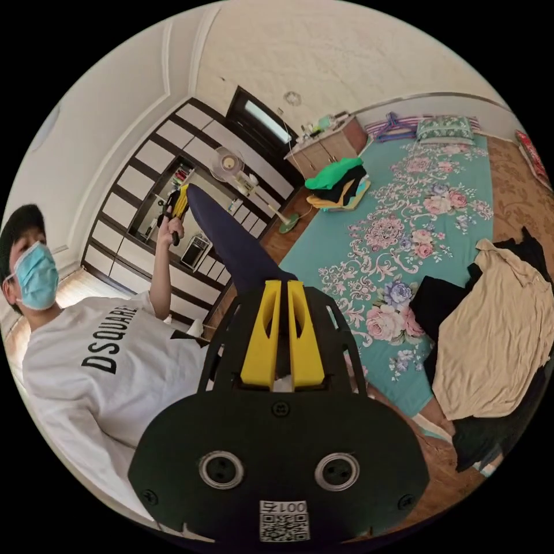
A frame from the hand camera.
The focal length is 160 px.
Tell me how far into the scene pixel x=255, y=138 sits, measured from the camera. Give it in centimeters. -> That's 236.9 cm.
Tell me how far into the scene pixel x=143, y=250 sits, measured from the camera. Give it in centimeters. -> That's 237.8 cm.
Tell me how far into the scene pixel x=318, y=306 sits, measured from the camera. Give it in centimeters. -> That's 9.1 cm.
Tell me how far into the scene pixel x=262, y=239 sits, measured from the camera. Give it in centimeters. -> That's 321.0 cm.
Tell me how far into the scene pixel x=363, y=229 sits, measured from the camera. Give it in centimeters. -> That's 80.5 cm.
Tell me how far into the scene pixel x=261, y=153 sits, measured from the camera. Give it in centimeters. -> That's 258.6 cm.
